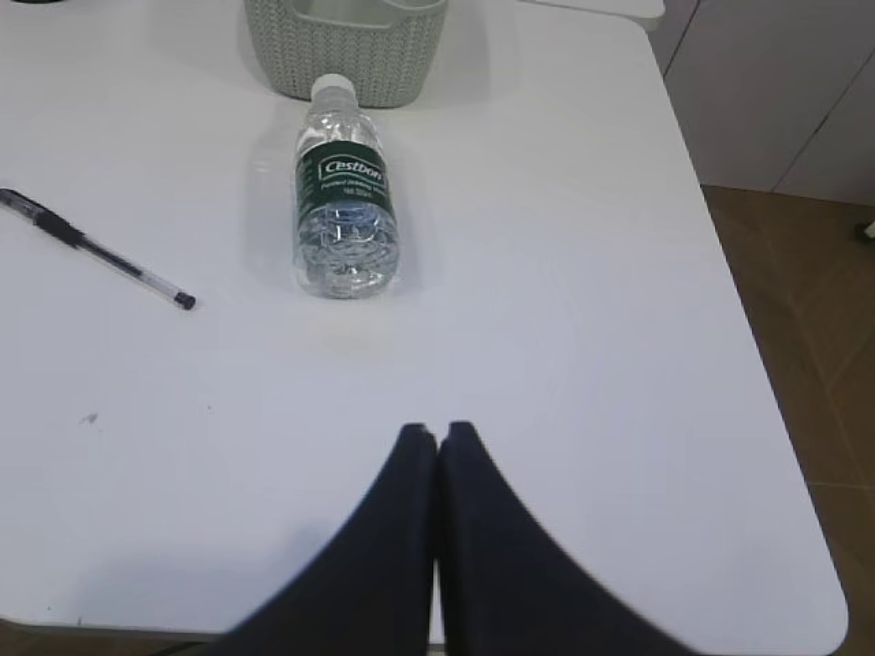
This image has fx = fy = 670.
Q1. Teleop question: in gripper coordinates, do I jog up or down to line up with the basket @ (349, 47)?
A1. In gripper coordinates, the vertical direction toward the basket @ (349, 47) is up.

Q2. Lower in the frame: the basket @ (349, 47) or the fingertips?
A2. The fingertips are lower in the frame.

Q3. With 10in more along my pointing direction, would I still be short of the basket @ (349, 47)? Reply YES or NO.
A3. YES

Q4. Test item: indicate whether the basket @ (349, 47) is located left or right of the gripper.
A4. In the photo, the basket @ (349, 47) is found to the left of the gripper.

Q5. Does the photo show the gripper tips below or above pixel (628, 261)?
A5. In the photo, the gripper tips are below pixel (628, 261).

